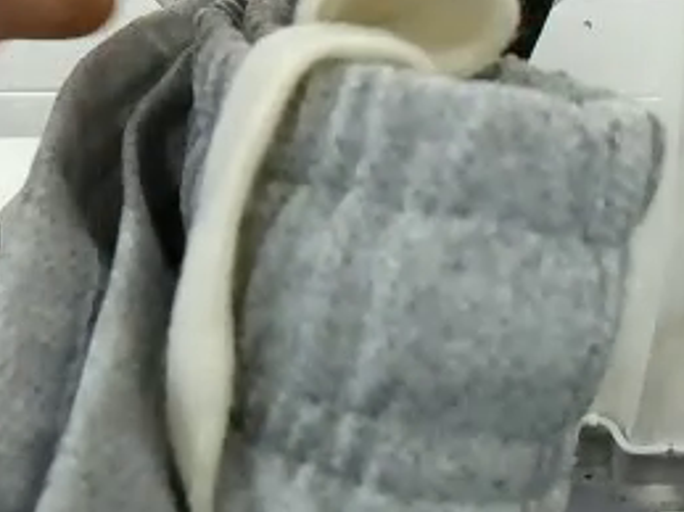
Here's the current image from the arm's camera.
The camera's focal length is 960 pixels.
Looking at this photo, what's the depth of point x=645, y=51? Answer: 1.67 meters
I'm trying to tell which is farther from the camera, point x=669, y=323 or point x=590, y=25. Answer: point x=669, y=323
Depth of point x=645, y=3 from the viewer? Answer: 1.63 meters
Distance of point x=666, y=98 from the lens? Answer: 1.70 meters
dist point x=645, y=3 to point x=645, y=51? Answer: 0.09 meters
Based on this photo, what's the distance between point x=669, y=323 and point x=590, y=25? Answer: 0.65 meters
